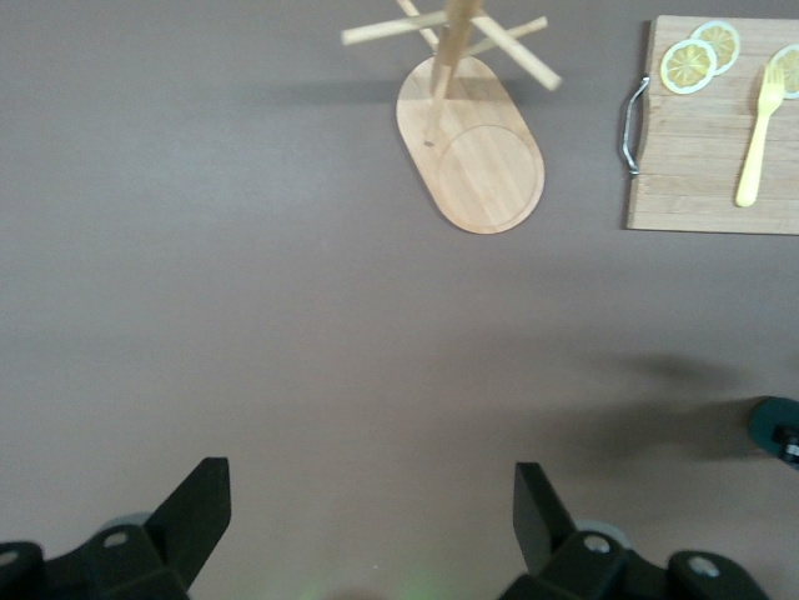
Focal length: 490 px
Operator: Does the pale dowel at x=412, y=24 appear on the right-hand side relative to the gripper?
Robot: yes
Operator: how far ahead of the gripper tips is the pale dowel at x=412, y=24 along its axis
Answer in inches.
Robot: 7.8in
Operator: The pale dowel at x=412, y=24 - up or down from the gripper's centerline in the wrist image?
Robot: up
